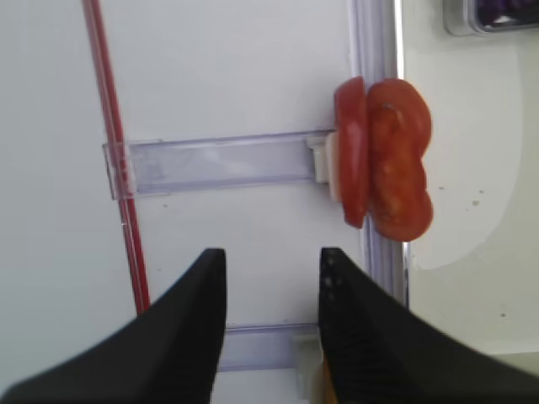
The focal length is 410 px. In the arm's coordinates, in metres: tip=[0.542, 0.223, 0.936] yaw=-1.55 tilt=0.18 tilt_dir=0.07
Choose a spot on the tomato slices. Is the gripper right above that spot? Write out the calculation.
Tomato slices: pixel (383, 164)
Going straight down, the gripper lands at: (271, 177)
Error right in the image ≈ 0.062 m
Error up in the image ≈ 0.016 m
Image right, in the arm's axes = (cos(yaw), sin(yaw)) = (cos(-1.55), sin(-1.55)) = (0.021, -1.000)
Image up, in the arm's axes = (-sin(yaw), cos(yaw)) = (1.000, 0.021)
Move = error right × image right + error up × image up = 0.062 × (0.021, -1.000) + 0.016 × (1.000, 0.021) = (0.017, -0.062) m
Target = tip + move = (0.542, 0.223) + (0.017, -0.062) = (0.559, 0.161) m
Distance to move = √(0.017² + (-0.062)²) = 0.064 m
Lined up (within 0.02 m)? 0.064 ≥ 0.02, so no
